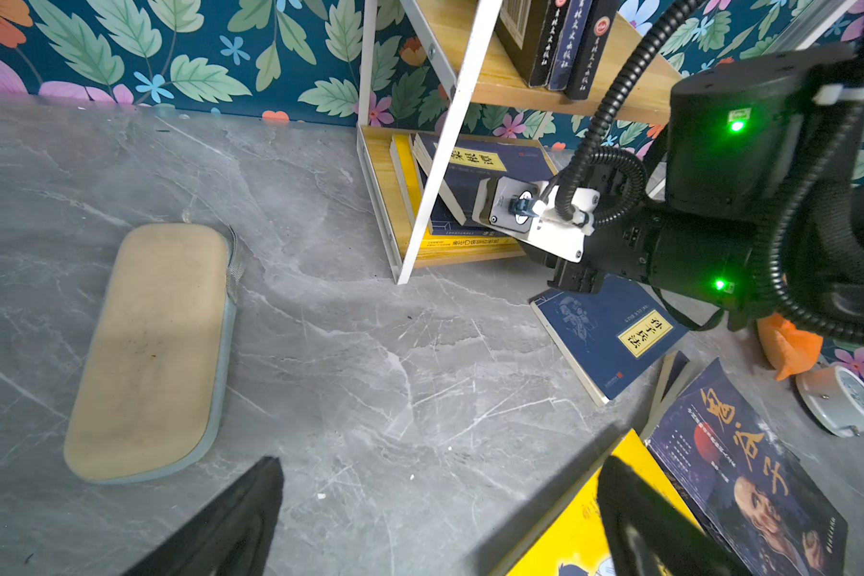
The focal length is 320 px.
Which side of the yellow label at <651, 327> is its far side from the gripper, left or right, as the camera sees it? right
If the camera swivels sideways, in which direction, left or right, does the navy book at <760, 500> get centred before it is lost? right
